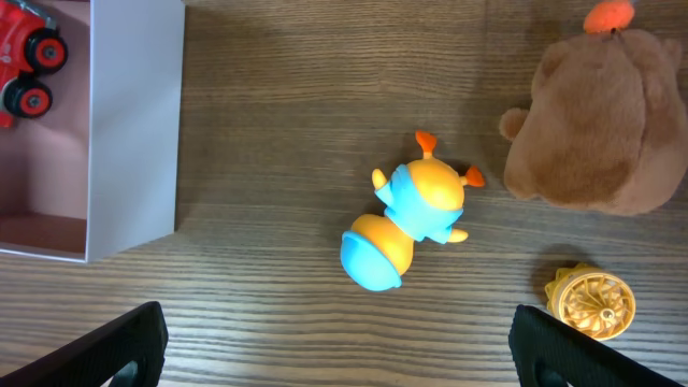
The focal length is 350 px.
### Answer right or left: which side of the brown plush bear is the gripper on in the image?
left

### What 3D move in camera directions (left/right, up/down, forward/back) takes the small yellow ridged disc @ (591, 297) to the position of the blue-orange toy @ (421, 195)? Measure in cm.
left: 12.3 centimetres, up: 7.2 centimetres and back: 1.5 centimetres

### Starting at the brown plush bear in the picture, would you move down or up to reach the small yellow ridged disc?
down

